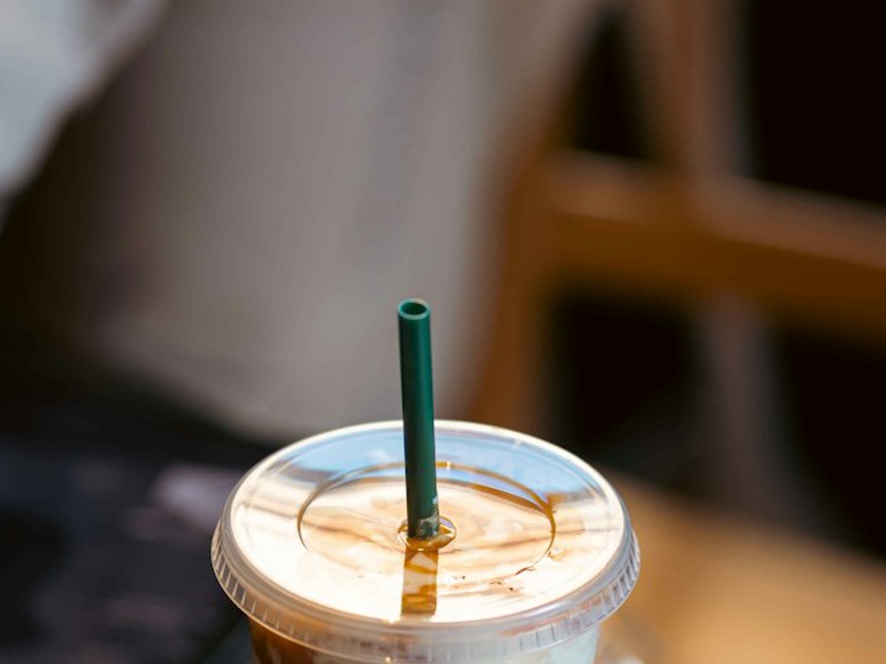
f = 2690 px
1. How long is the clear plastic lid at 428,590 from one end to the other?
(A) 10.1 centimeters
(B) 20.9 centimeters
A
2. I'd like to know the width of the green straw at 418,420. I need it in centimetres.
0.7 centimeters.
